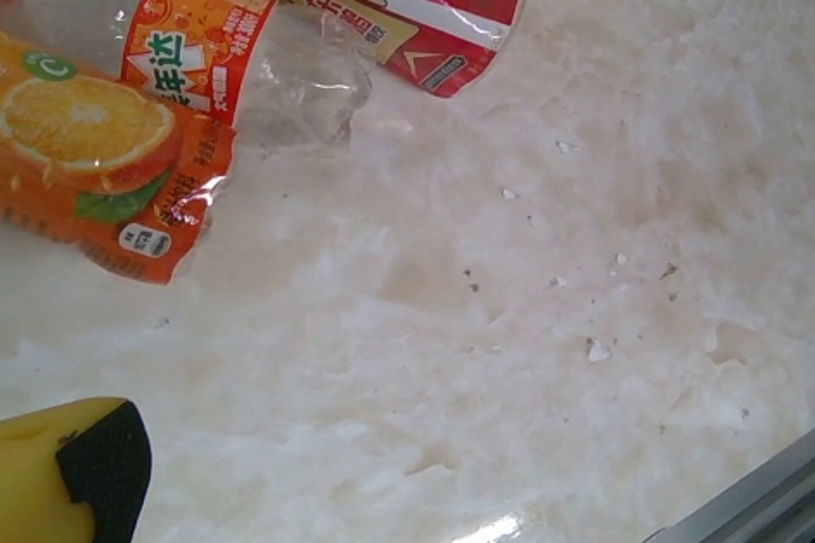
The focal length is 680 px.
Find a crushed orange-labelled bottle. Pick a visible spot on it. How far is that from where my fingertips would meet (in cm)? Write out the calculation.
Where the fingertips would meet: at (484, 437), depth: about 9.4 cm
Crushed orange-labelled bottle: at (83, 161), depth: about 20.7 cm
Ahead = object depth - fingertip depth = 20.7 - 9.4 = 11.3 cm
Right of the fingertips: about -12.2 cm
Down from the fingertips: about -4.3 cm
Total distance = sqrt(ahead^2 + right^2 + down^2) = sqrt(11.3^2 + (-12.2)^2 + (-4.3)^2) = 17.2 cm
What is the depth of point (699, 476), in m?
0.382
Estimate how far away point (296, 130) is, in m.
0.267
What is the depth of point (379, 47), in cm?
31.1
